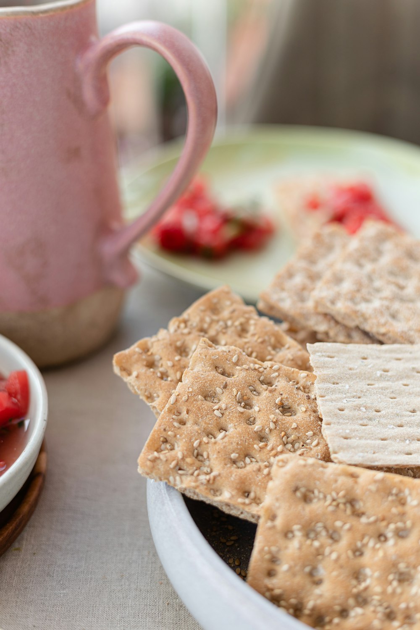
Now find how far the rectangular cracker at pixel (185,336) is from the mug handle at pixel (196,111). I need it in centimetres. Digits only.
8
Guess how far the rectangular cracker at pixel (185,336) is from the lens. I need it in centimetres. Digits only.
30
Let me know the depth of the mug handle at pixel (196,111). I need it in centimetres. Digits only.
31
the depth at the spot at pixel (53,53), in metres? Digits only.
0.30
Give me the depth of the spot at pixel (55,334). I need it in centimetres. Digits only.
35
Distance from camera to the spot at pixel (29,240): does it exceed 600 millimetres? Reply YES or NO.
NO.
